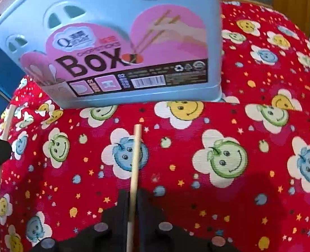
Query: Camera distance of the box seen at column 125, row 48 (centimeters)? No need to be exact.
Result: 11
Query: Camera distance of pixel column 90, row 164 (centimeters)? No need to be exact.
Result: 13
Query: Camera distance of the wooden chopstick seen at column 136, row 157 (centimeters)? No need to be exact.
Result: 13
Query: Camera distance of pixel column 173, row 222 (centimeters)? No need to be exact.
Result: 10
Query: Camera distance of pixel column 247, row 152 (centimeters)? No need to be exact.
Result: 11
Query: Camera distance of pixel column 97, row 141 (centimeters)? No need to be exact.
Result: 14
